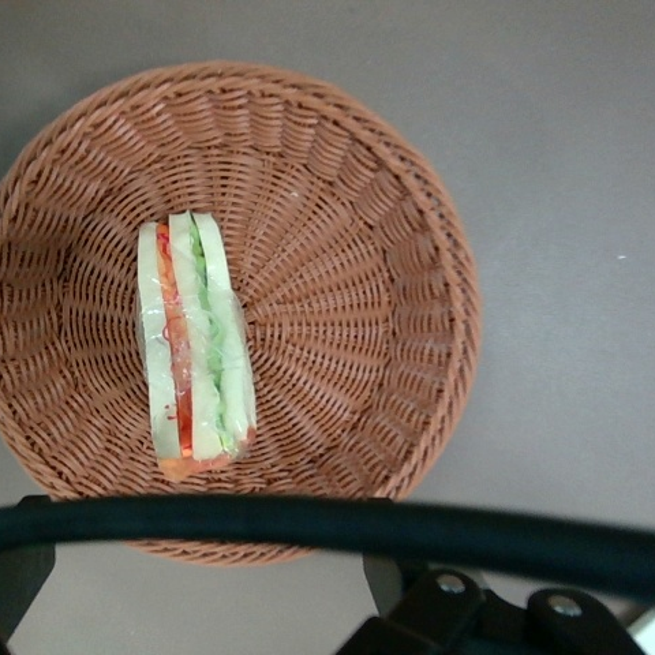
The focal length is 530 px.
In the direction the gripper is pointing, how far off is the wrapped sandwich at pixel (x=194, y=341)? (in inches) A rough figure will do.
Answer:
4 inches
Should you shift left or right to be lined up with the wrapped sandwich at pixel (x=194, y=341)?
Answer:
Left
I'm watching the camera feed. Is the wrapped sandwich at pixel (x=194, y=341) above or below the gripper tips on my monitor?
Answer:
Above
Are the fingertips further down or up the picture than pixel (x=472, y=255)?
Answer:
Down
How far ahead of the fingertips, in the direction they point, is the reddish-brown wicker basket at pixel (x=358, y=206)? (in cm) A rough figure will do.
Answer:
17 centimeters
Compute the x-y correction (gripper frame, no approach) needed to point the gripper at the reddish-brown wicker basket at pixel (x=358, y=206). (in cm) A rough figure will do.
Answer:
8 centimeters right / 10 centimeters up
